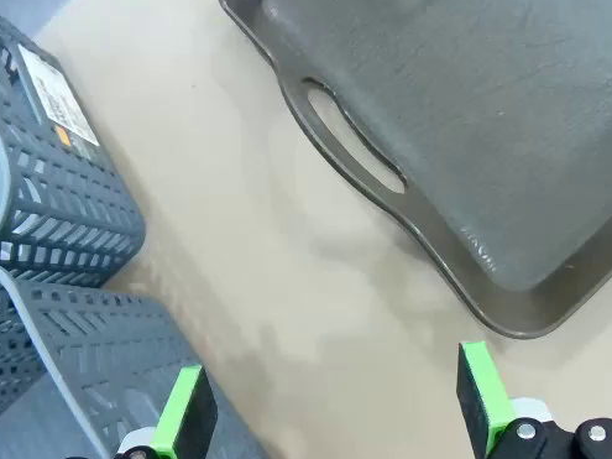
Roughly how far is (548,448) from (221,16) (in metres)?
0.30

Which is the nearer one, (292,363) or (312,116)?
(312,116)

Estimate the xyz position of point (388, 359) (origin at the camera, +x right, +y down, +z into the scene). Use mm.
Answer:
(46, 71, 236)

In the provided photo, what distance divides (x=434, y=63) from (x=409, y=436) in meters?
0.21

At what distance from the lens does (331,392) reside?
240 mm

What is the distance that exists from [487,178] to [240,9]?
0.586 feet

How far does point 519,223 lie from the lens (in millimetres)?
226

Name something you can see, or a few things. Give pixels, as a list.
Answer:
- mesh baskets [66, 220]

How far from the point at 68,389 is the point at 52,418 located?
185 millimetres

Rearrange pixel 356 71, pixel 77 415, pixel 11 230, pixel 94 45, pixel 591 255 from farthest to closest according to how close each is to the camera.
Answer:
pixel 94 45 > pixel 356 71 > pixel 591 255 > pixel 11 230 > pixel 77 415

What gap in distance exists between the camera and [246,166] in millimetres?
266

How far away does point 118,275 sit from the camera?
27.4 cm

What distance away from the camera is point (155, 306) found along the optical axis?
0.25 m

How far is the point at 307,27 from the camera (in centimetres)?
26.5

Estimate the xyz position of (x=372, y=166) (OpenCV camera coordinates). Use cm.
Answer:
(3.7, -3.5, 24.6)

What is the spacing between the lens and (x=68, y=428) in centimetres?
26.4

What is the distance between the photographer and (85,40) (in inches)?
12.13

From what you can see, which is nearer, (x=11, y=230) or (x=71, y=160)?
(x=11, y=230)
